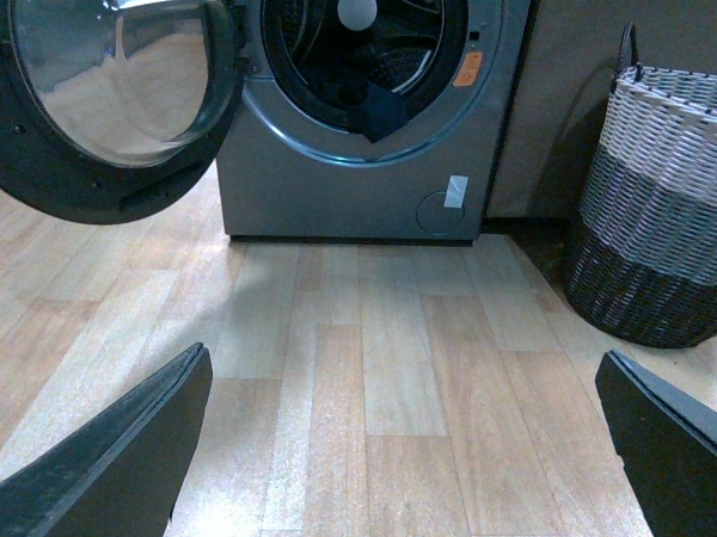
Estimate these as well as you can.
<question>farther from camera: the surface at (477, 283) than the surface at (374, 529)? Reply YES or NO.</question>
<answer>YES</answer>
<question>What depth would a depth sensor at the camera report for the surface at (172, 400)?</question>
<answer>Roughly 8.4 cm.</answer>
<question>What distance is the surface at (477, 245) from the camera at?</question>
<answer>It's 122.3 cm away.</answer>
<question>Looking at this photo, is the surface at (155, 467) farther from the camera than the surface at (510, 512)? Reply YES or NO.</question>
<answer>NO</answer>
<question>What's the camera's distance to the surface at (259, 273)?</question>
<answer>The camera is 106.9 cm from the surface at (259, 273).</answer>
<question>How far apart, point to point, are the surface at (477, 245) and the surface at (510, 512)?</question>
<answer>They're about 71.0 cm apart.</answer>
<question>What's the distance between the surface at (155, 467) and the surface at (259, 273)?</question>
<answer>roughly 100.7 cm</answer>
